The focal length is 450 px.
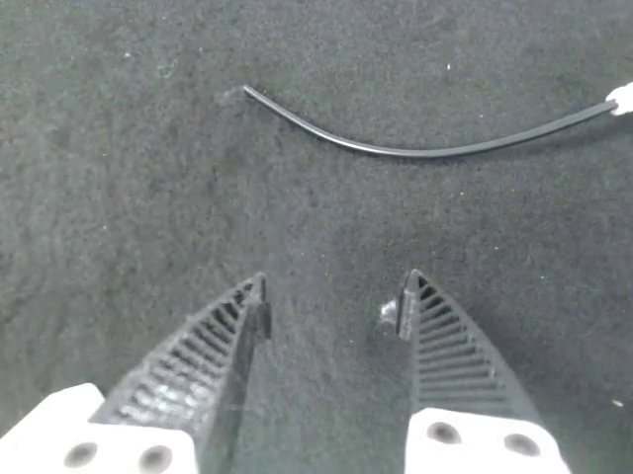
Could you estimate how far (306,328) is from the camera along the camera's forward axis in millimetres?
153

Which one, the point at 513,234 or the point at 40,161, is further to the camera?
the point at 40,161

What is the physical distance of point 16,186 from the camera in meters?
0.182

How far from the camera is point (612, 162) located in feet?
0.474

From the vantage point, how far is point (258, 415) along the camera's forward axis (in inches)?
5.97

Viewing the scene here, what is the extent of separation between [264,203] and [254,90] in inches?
1.75

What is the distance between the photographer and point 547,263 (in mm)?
143

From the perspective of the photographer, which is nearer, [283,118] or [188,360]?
[188,360]

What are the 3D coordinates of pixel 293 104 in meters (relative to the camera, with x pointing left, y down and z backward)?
(0.007, -0.047, -0.167)

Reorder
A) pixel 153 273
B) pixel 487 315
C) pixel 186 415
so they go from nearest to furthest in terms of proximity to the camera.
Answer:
pixel 186 415 → pixel 487 315 → pixel 153 273

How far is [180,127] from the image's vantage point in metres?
0.173

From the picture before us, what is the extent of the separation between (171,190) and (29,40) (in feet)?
0.319

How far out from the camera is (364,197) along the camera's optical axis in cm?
15.7

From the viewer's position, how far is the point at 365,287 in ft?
0.498

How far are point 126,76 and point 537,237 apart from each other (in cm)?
16.4

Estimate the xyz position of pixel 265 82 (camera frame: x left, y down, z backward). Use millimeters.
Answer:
(17, -56, -170)

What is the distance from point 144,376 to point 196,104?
11.6 cm
